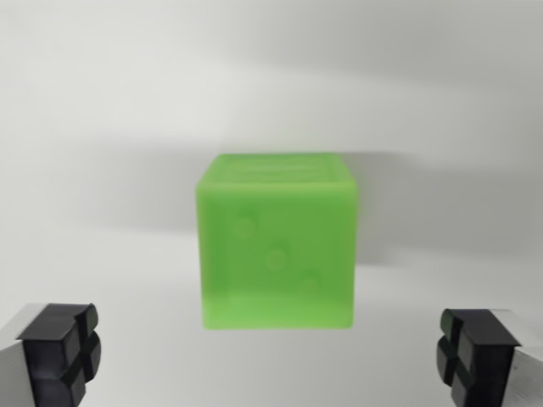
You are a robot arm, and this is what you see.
From the image, the width of the green cube is estimated at 5.5 cm.
